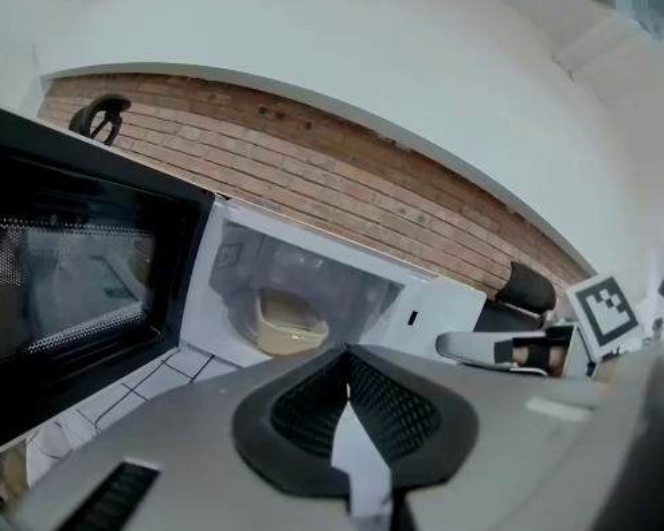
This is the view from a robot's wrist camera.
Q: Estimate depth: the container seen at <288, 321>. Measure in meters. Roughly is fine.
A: about 0.32 m
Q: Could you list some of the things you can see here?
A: Microwave, yellow container, brick wall, black chairs, black-and-white square marker, white tiles
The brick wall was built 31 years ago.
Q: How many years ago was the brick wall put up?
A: The brick wall was built 31 years ago.
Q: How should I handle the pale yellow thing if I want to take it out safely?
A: Grip it gently by its sides and keep it level, in case it is hot or holds something that could spill.
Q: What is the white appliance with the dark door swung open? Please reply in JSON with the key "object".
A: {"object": "microwave oven"}
